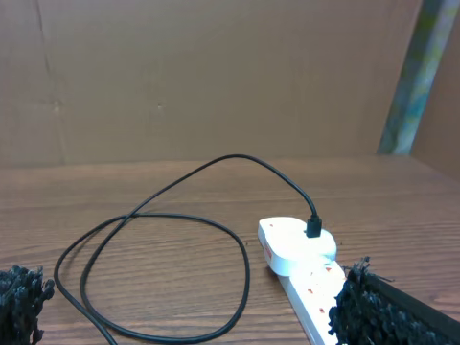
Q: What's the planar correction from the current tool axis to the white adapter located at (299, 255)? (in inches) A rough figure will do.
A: 4 in to the right, 5 in down
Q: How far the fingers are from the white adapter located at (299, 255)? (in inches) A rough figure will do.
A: 9 in
